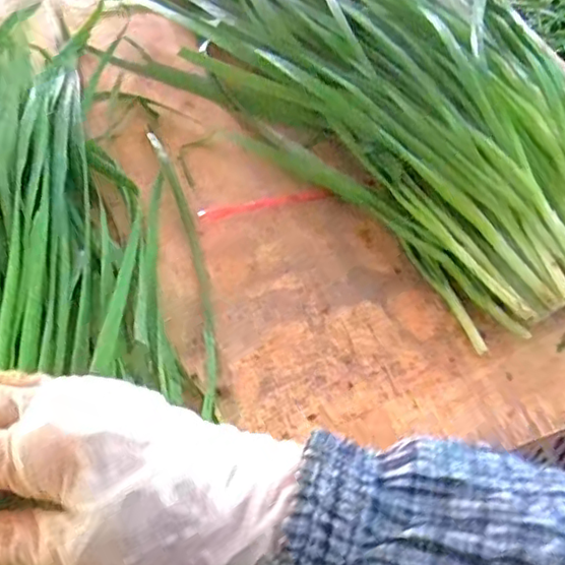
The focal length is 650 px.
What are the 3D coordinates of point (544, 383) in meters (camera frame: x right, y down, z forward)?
(0.135, 0.052, 0.333)

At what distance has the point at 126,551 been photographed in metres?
0.208

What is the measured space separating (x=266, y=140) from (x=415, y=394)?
0.637 ft

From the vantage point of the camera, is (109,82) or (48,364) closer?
(48,364)

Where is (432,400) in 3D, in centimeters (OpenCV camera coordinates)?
(7.4, 5.8, 32.1)

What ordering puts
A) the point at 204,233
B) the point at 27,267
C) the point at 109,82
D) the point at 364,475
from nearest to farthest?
1. the point at 364,475
2. the point at 27,267
3. the point at 204,233
4. the point at 109,82

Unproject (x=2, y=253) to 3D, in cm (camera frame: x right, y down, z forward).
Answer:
(-13.9, -1.4, 32.6)

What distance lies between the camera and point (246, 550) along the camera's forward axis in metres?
0.212

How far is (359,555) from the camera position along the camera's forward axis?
0.209m

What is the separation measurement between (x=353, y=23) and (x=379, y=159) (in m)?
0.106

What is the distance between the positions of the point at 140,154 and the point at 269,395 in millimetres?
181

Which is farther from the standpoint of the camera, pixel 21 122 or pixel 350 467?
pixel 21 122

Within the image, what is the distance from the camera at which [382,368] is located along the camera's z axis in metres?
0.334

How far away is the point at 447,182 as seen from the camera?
14.28 inches

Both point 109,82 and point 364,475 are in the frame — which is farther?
point 109,82

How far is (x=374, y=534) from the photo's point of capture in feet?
0.689

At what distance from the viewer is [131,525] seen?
20.8 centimetres

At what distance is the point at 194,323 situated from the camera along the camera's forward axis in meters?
0.344

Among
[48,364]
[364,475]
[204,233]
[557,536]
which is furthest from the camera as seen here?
[204,233]

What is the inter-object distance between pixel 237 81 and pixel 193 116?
0.039 metres

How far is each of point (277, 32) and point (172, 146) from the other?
0.359ft

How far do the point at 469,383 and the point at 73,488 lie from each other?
205 millimetres

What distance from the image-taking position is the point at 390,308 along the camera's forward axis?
357 millimetres
